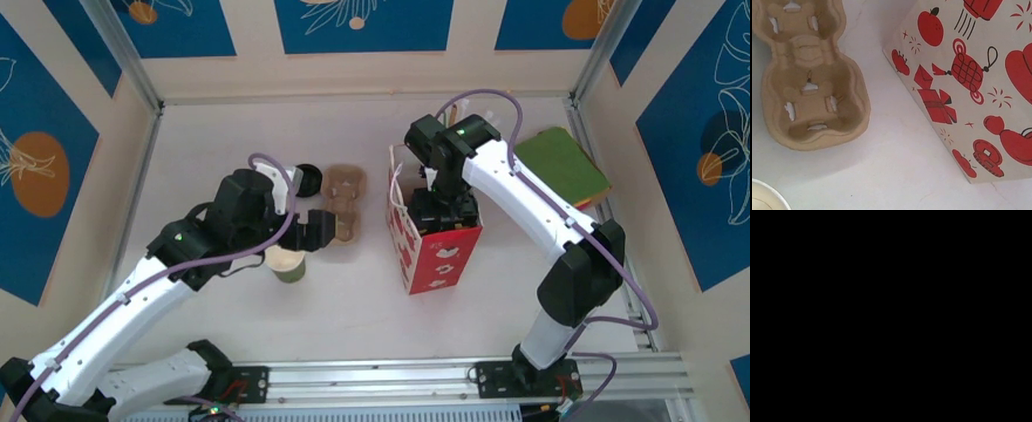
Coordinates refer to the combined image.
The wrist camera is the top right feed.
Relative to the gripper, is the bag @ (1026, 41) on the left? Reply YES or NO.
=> NO
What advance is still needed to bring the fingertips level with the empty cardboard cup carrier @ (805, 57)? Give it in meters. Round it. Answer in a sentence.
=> Ignoring sideways offset, the empty cardboard cup carrier @ (805, 57) is ahead of the fingertips along the gripper's axis by 0.22m.
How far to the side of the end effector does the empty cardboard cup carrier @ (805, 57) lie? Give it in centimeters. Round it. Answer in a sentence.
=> The TCP must translate sideways to align with the empty cardboard cup carrier @ (805, 57), by 9cm to the left.
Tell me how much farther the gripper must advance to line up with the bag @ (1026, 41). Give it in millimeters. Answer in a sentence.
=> Moving straight along its axis, the tool tip reaches the level of the bag @ (1026, 41) after 148mm.
